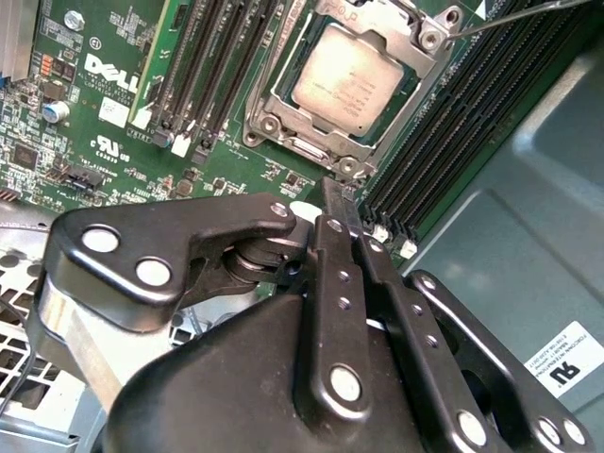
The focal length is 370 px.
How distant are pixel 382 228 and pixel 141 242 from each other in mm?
155

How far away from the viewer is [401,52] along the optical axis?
16.4 cm

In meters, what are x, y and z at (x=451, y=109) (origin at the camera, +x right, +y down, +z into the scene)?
(0.076, -0.058, 0.187)

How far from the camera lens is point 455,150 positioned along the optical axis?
198mm

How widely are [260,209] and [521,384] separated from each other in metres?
0.080

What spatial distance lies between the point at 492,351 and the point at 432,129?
12.7 cm

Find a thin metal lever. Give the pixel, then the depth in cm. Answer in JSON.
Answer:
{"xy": [518, 16], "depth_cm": 13.3}

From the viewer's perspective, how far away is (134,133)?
0.633 ft

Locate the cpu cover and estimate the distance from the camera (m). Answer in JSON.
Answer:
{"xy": [276, 105], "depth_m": 0.179}

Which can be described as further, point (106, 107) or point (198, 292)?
point (106, 107)

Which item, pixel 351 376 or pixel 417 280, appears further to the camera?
pixel 417 280

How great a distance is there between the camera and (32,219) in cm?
23.4

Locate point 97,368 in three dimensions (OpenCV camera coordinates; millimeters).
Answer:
(-36, 25, 65)

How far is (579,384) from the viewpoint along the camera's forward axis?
0.120 metres

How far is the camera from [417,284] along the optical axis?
0.116m

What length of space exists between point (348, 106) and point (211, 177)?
8.3cm

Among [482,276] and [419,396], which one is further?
[482,276]

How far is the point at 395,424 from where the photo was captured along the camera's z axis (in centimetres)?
6.7

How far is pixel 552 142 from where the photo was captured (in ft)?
0.580
